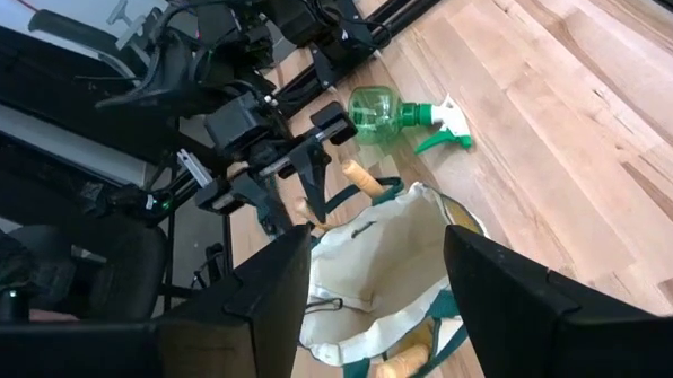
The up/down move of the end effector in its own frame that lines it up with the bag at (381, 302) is 10.3 inches down.
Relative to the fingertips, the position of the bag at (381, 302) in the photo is lower.
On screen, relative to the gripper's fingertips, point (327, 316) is lower.
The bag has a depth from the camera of 18.4 inches.
